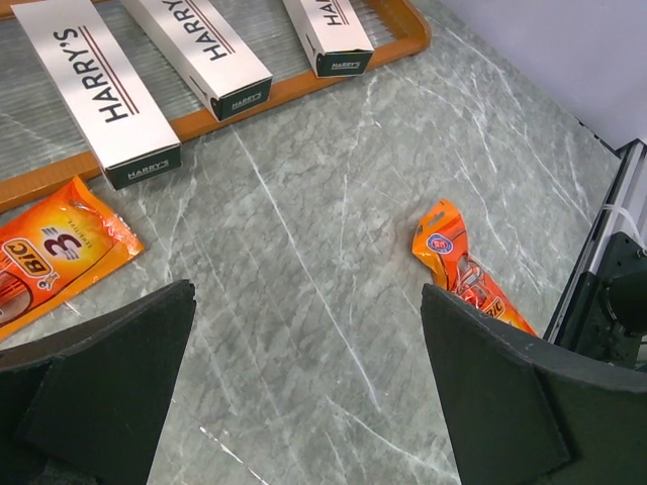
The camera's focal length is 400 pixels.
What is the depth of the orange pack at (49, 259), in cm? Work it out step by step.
Actual span ~ 6.6 cm
Opposite edges: (20, 216), (73, 295)
Apparent span = sqrt((73 - 20)**2 + (295 - 216)**2) = 95 px
Depth = focal length * actual span / apparent span = 400 * 6.6 / 95 = 27.8 cm
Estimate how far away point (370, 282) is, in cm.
37.1
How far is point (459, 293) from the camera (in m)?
0.368
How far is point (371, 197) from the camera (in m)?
0.405
